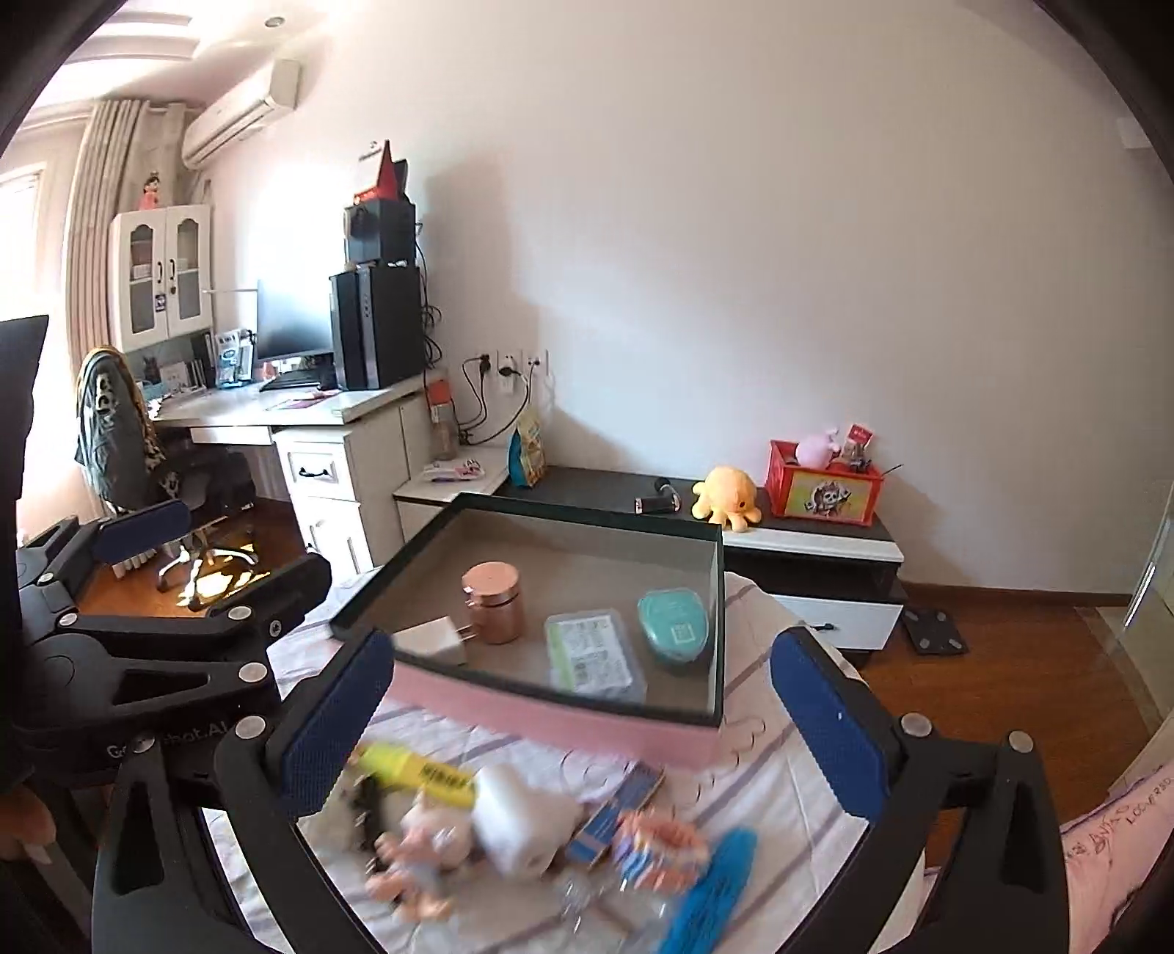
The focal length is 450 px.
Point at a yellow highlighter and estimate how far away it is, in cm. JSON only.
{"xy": [397, 766], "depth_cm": 23.5}
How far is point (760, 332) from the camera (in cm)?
121.8
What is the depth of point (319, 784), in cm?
6.4
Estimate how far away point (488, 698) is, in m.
0.267
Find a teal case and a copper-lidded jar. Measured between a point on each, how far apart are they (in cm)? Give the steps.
Teal case: pixel (674, 621), depth: about 33.9 cm
Copper-lidded jar: pixel (491, 588), depth: about 34.5 cm
Offset across the image: about 14.5 cm
Depth offset = 34.5 - 33.9 = 0.6 cm
Straight-line distance = sqrt(offset across the image^2 + depth offset^2) = sqrt(14.5^2 + 0.6^2) = 14.5 cm
